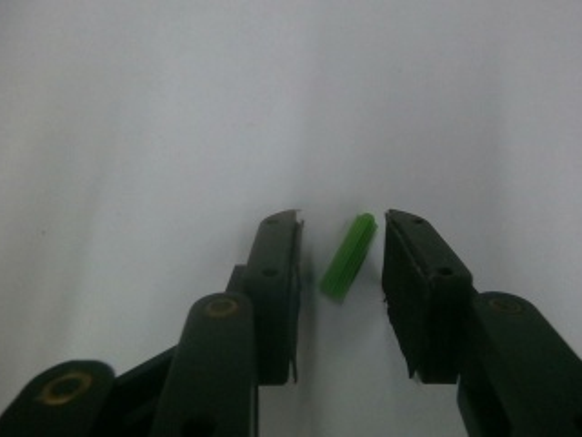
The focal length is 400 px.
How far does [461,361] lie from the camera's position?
2.78 inches

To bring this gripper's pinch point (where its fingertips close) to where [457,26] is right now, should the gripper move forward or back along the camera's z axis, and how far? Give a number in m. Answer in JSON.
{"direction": "forward", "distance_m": 0.022}

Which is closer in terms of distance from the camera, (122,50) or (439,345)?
(439,345)

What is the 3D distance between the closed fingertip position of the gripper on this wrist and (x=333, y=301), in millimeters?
17

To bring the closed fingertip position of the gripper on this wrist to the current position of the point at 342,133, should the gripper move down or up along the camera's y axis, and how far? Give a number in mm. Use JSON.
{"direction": "up", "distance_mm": 34}

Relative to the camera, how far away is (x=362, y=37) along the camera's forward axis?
0.13 metres

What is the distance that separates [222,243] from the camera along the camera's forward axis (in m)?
0.12

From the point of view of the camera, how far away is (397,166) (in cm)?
12.4

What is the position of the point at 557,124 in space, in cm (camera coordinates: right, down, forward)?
(9.1, -3.2, 13.0)

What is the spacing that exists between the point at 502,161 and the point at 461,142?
15 mm

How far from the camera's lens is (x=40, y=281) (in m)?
0.11

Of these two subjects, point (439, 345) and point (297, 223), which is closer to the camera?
point (439, 345)

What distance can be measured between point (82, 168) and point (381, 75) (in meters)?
0.10

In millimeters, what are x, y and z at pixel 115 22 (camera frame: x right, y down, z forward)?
(-56, -62, 127)

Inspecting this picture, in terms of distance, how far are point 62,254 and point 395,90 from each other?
113 mm

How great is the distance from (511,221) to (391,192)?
0.04 m

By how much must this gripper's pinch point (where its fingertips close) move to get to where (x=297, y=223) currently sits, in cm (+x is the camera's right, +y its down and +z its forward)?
(-1.1, -0.6, 0.2)

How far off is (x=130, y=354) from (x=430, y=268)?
0.273ft

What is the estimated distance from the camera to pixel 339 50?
0.427ft

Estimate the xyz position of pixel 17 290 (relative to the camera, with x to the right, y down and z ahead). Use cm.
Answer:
(-7.5, 2.0, 11.0)

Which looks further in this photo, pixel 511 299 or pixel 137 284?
pixel 137 284

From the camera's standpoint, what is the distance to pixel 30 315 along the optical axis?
109 millimetres

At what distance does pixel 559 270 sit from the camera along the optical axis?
12.1 cm

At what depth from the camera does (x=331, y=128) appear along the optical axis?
0.12m
